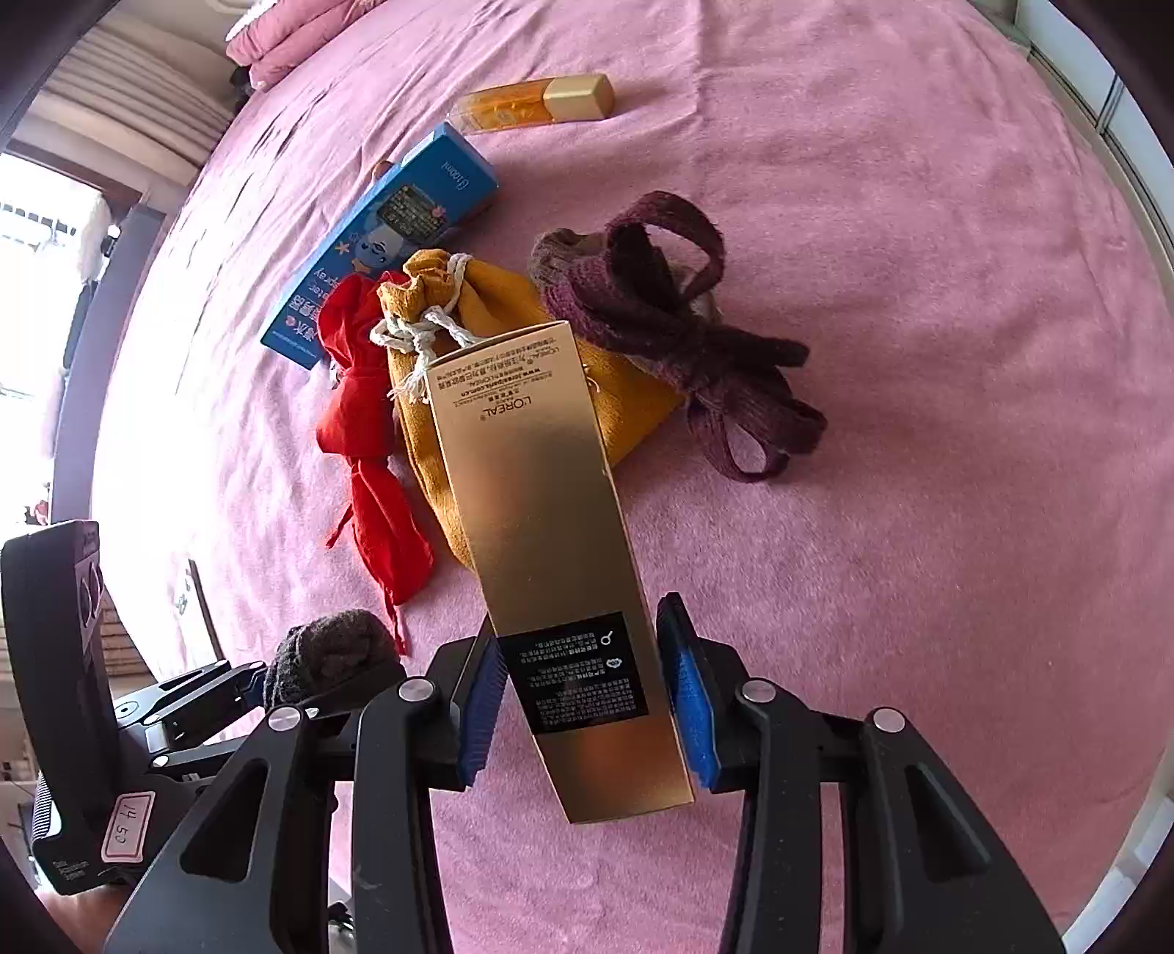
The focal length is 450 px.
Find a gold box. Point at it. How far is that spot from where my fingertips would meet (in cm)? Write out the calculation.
Where the fingertips would meet: pixel (587, 617), depth ≈ 12.9 cm
Gold box: pixel (511, 398), depth ≈ 9.6 cm
Ahead = object depth − fingertip depth = 9.6 − 12.9 = -3.3 cm
Right of the fingertips ≈ -1.7 cm
Down from the fingertips ≈ -5.7 cm
Straight-line distance = √(ahead² + right² + down²) = √((-3.3)² + (-1.7)² + (-5.7)²) = 6.8 cm
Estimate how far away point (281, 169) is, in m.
0.390
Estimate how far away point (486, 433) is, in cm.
9.6
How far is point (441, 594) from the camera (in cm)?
20.4
